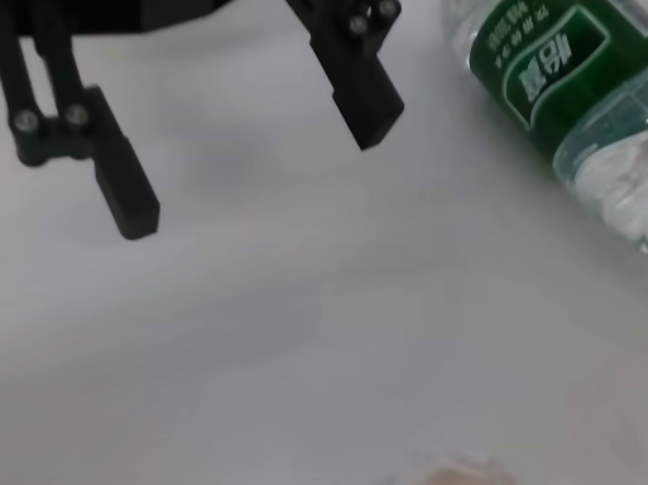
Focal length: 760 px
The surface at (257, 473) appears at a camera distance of 25.1 centimeters.
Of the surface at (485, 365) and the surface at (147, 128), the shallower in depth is the surface at (485, 365).
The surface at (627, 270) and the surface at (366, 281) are 9.5 centimeters apart.
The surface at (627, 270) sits 28.1 centimeters from the camera.
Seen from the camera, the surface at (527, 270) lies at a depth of 28.2 centimeters.
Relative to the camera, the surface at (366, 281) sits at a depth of 28.2 centimeters.
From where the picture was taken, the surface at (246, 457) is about 25.4 centimeters away.
